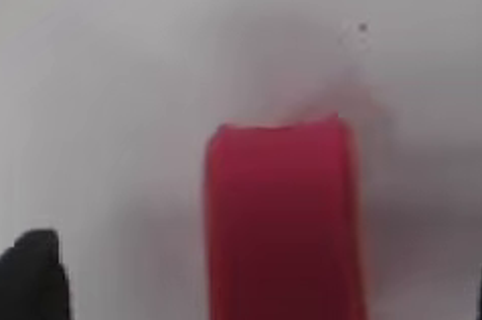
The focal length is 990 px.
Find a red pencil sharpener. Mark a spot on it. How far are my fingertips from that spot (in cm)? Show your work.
Where the fingertips would meet: at (267, 255), depth ≈ 12.1 cm
Red pencil sharpener: at (288, 306), depth ≈ 12.0 cm
Forward = object depth - fingertip depth = 12.0 - 12.1 = -0.1 cm
Right of the fingertips ≈ 0.3 cm
Down from the fingertips ≈ 0.6 cm
Total distance = √(forward² + right² + down²) = √((-0.1)² + 0.3² + 0.6²) = 0.7 cm
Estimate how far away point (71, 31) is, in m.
0.153
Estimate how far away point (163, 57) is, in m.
0.152
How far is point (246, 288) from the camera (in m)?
0.121
